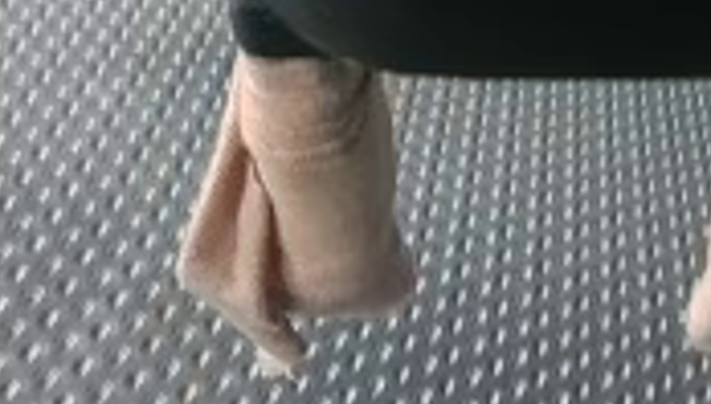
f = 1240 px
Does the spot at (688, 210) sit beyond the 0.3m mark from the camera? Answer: yes
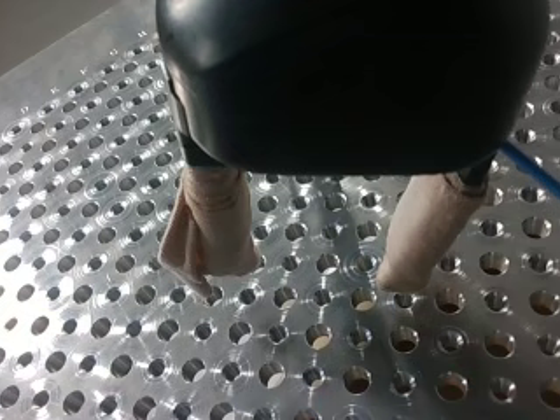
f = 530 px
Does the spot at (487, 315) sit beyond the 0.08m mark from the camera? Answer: yes
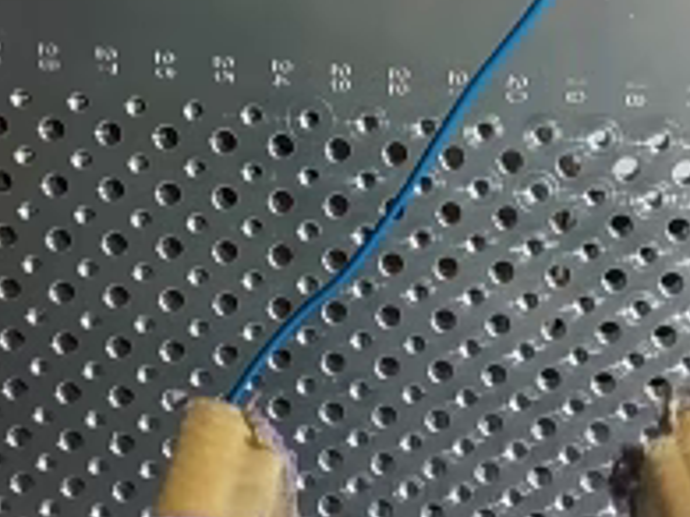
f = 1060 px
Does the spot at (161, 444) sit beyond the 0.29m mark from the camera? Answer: yes
